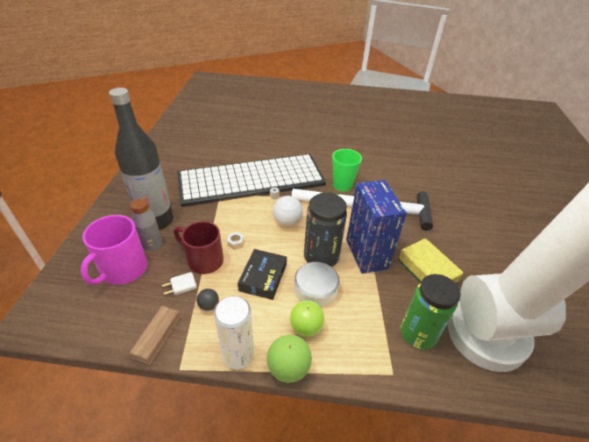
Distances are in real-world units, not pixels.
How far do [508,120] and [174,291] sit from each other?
3.853 ft

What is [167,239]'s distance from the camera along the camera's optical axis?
815mm

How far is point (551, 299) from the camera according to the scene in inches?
19.98

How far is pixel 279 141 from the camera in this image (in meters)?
1.11

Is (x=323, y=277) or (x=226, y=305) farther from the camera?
(x=323, y=277)

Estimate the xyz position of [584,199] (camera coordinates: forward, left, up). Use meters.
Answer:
(0.419, -0.318, 0.024)

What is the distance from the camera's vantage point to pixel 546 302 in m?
0.51

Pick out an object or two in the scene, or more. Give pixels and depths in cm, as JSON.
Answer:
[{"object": "can", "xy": [235, 331], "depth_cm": 53.1}, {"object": "nut", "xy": [237, 244], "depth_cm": 79.2}, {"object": "ball", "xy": [207, 299], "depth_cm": 66.6}]

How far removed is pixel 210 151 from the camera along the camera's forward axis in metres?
1.06

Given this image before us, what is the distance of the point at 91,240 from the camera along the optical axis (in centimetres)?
70.7

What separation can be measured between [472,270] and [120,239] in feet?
2.36

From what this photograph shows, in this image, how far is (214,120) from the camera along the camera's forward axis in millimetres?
1187

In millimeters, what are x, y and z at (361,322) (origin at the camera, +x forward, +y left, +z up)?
(686, -120, -182)

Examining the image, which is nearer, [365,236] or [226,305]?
[226,305]

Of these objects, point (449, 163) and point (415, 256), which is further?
point (449, 163)

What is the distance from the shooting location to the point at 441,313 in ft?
1.87

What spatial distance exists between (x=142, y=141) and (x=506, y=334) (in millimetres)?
689

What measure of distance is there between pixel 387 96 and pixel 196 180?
786 mm
